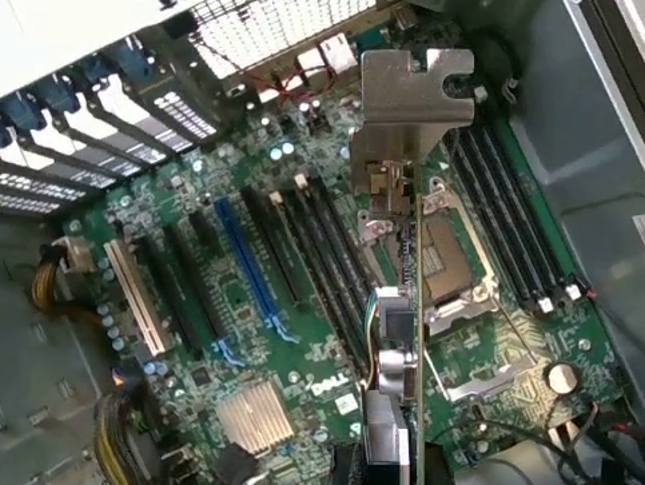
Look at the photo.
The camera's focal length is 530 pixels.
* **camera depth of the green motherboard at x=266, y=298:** 36 centimetres
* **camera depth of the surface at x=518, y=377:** 36 centimetres
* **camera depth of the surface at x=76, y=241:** 38 centimetres
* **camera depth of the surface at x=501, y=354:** 36 centimetres
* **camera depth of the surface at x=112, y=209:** 39 centimetres
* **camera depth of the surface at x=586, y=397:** 35 centimetres
